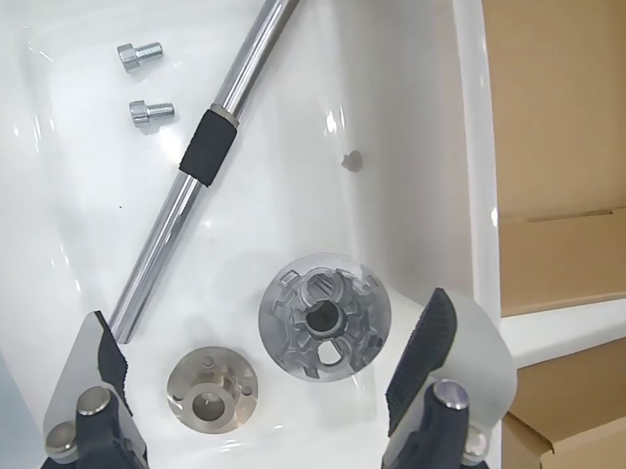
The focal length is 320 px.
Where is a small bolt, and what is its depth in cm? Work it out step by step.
Position in the image: (132, 56)
Edges: (121, 61), (159, 42)
Size in pixels = √((159 − 121)² + (61 − 42)²) = 42 px
Real size ≈ 2.4 cm
Distance = focal length × real size / size in pixels = 320 × 2.4 / 42 = 18.3 cm
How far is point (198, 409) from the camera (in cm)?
18.8
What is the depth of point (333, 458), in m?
0.235
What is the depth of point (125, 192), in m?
0.190
